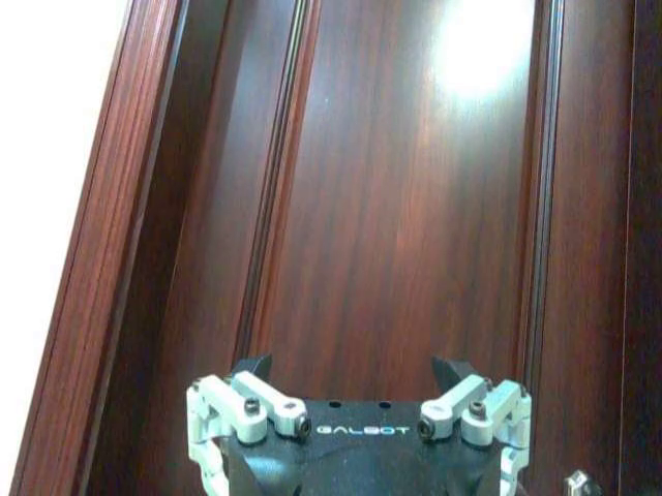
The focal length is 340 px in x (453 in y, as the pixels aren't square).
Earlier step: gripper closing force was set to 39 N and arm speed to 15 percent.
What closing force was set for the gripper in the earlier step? 39 N
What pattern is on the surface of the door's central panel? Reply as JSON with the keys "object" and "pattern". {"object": "door panel", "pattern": "wood grain"}
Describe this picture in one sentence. A robot gripper with pale linkages and a black body is in front of a dark reddish-brown wooden door, with a bright white area on the left.
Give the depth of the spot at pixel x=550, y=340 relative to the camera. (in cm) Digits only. 45.0
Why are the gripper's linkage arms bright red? They aren't red; they're white.
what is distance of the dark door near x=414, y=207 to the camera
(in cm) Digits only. 48.5
